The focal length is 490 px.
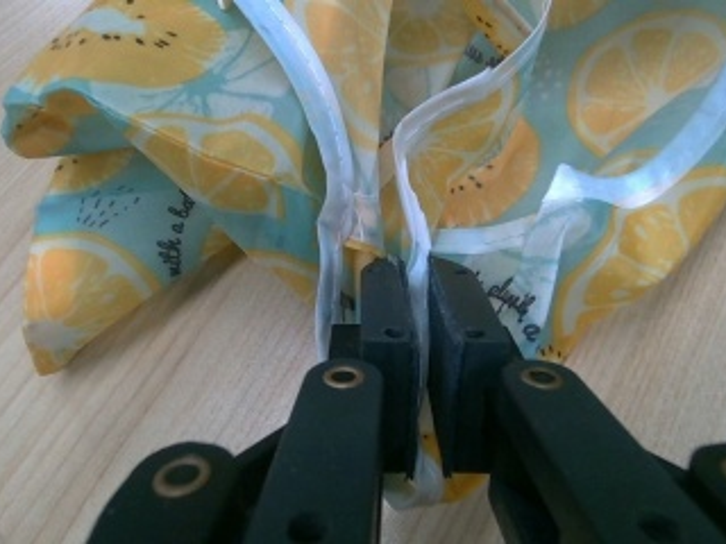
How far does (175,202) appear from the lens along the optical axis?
0.127m

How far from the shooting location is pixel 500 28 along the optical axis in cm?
13.7

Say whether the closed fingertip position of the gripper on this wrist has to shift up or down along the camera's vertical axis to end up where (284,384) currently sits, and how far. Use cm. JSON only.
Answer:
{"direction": "down", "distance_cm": 2.1}

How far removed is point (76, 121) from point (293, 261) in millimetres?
53

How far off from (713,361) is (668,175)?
4.8cm

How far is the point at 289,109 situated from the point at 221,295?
6.2cm

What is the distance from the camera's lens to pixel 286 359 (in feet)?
0.413

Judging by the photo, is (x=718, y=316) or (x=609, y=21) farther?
(x=609, y=21)

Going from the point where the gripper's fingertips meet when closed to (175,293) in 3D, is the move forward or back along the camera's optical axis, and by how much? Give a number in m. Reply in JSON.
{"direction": "forward", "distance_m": 0.025}

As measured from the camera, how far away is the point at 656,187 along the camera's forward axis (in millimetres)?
125

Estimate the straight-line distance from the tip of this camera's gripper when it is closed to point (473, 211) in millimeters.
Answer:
30

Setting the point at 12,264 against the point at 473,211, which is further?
the point at 12,264

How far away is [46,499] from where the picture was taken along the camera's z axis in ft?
0.400

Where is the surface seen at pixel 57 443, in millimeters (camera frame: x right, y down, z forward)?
(-80, 45, 127)

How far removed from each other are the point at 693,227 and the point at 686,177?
0.015 metres

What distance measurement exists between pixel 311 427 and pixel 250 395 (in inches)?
2.67

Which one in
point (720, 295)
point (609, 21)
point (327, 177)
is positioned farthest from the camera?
point (609, 21)

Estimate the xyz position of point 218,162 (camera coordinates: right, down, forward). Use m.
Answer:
(-0.030, -0.023, 0.104)

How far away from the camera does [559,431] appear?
0.060 meters

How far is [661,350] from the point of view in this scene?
0.112m

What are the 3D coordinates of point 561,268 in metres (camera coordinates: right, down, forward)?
(0.043, -0.001, 0.106)

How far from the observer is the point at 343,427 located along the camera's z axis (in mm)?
61

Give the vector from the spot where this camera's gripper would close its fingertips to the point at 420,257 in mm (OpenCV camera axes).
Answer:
(3, -11, -8)

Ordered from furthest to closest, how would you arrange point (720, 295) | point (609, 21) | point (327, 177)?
point (609, 21), point (720, 295), point (327, 177)

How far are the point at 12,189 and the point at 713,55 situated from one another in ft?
0.718

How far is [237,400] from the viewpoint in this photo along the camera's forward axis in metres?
0.124
